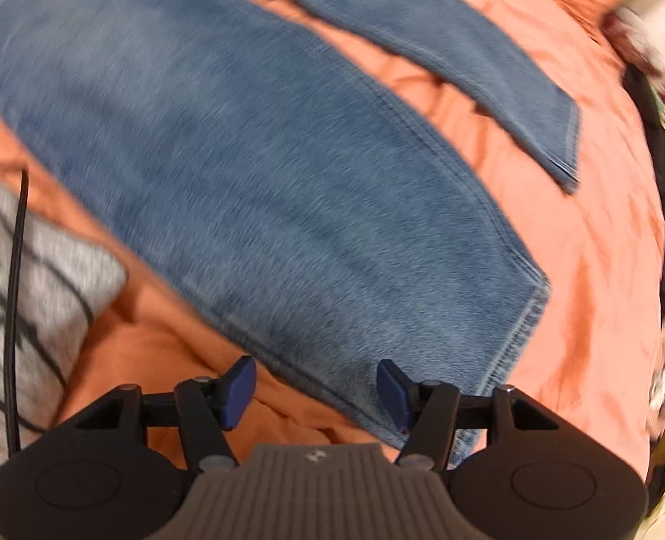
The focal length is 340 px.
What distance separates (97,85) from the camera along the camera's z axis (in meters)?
0.160

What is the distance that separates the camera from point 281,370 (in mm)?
169

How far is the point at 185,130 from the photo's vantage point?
18.0cm

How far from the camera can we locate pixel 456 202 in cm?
21.0

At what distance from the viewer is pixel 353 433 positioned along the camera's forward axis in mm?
171

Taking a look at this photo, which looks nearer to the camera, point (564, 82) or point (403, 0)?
point (403, 0)

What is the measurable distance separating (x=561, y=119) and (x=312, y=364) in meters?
0.368

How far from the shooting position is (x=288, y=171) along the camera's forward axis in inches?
7.53

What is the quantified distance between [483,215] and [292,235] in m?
0.129

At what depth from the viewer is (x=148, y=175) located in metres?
0.172

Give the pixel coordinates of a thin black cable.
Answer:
(13,296)

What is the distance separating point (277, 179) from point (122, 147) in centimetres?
10.3

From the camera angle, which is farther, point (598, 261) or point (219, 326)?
point (598, 261)

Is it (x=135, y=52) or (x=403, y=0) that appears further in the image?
(x=403, y=0)

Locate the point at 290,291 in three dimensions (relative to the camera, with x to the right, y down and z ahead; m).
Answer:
(-0.023, 0.011, 0.179)

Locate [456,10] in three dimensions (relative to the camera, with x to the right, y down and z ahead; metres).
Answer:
(0.142, -0.298, 0.279)

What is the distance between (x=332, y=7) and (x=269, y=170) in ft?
0.599

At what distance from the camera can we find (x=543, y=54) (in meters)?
0.314
